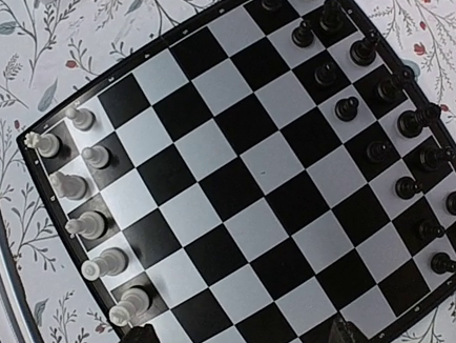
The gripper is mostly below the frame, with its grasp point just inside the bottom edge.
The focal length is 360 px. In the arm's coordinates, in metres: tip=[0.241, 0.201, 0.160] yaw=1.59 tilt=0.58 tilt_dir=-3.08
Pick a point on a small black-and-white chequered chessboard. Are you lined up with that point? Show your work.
Small black-and-white chequered chessboard: at (254, 221)
Spot straight below the gripper: (246, 267)
Offset right in the picture ≈ 0.006 m
Offset up in the picture ≈ 0.031 m
Picture right, in the arm's axes = (cos(yaw), sin(yaw)) = (cos(1.59), sin(1.59)) = (-0.019, 1.000)
Picture up, in the arm's axes = (-sin(yaw), cos(yaw)) = (-1.000, -0.019)
Move = offset right * picture right + offset up * picture up = 0.006 * (-0.019, 1.000) + 0.031 * (-1.000, -0.019) = (-0.031, 0.005) m
Target = tip + move = (0.241, 0.201) + (-0.031, 0.005) = (0.210, 0.206) m
Distance to move = sqrt((-0.031)^2 + 0.005^2) = 0.031 m
Lined up (within 0.02 m)? 0.031 >= 0.02, so no
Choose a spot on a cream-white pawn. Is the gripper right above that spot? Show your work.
Cream-white pawn: at (47, 144)
Spot straight below the gripper: (246, 267)
Offset right in the picture ≈ -0.141 m
Offset up in the picture ≈ 0.086 m
Picture right, in the arm's axes = (cos(yaw), sin(yaw)) = (cos(1.59), sin(1.59)) = (-0.019, 1.000)
Picture up, in the arm's axes = (-sin(yaw), cos(yaw)) = (-1.000, -0.019)
Move = offset right * picture right + offset up * picture up = -0.141 * (-0.019, 1.000) + 0.086 * (-1.000, -0.019) = (-0.083, -0.143) m
Target = tip + move = (0.241, 0.201) + (-0.083, -0.143) = (0.158, 0.058) m
Distance to move = sqrt((-0.083)^2 + (-0.143)^2) = 0.165 m
Lined up (within 0.02 m)? 0.165 >= 0.02, so no
